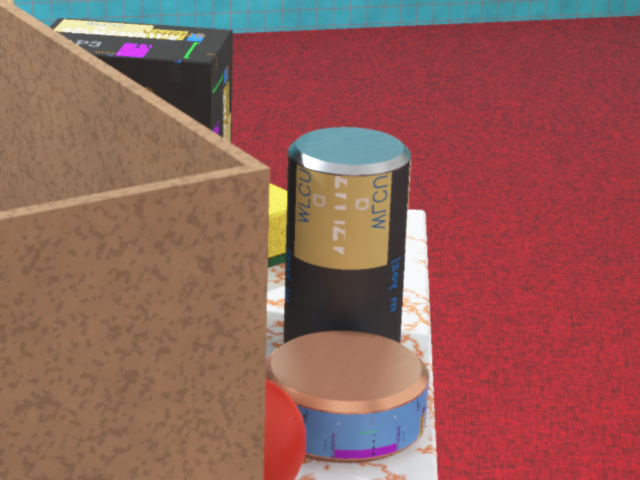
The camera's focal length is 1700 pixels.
Give me the depth of the surface at (419, 160). Answer in m.

3.064 m

Can you estimate how far the can near (346, 233) is from the surface at (313, 175) (m)?

0.036 m

Find the distance between the can near (346, 233) and the camera. Answer in m.

0.894 m

Hey, which is nearer the camera, the surface at (101, 1) or the surface at (35, 468)?

the surface at (35, 468)

